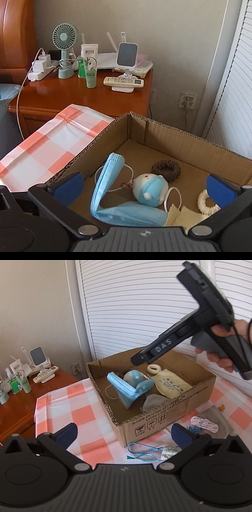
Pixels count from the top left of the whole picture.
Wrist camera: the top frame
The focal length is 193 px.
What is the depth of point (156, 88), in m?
0.954
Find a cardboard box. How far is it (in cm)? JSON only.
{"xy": [193, 143], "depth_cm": 31.0}
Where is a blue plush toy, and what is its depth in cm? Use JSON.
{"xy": [151, 190], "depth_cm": 24.2}
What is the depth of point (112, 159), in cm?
25.5
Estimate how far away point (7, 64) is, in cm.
63.9
